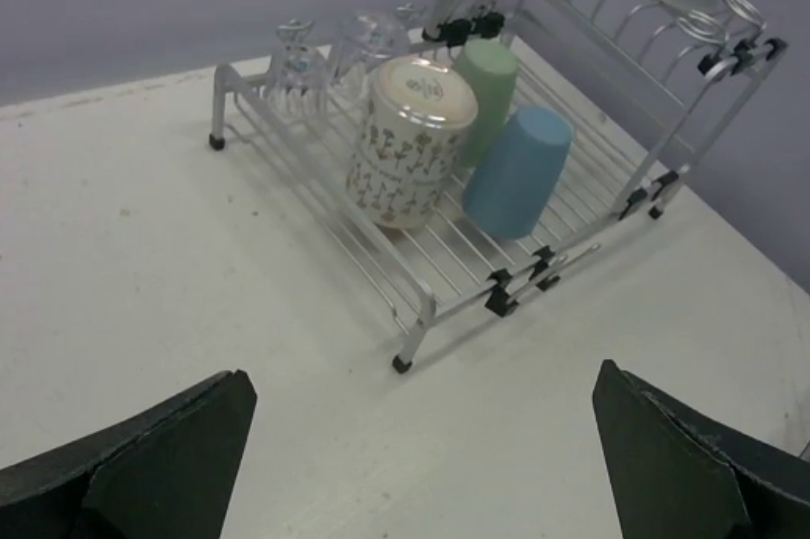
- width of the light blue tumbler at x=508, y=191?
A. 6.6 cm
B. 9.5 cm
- A
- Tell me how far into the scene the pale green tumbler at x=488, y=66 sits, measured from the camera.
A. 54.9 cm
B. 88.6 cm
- A
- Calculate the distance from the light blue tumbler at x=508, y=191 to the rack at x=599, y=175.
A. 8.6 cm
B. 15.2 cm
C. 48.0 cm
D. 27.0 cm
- D
